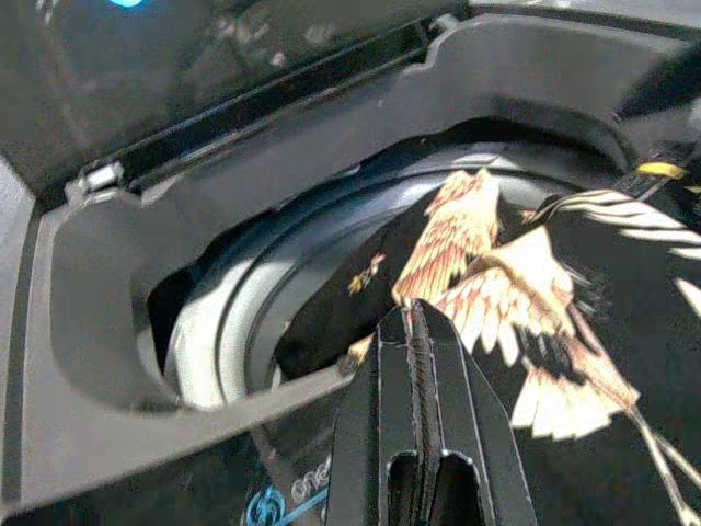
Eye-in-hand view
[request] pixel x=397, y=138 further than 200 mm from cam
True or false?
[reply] True
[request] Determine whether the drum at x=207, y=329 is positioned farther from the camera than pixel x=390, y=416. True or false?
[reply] True
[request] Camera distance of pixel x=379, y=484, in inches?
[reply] 2.4 in
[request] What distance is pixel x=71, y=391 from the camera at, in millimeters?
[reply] 182 mm
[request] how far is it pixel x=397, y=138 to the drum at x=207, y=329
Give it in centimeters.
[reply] 26.1 cm
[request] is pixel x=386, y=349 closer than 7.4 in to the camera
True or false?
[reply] True
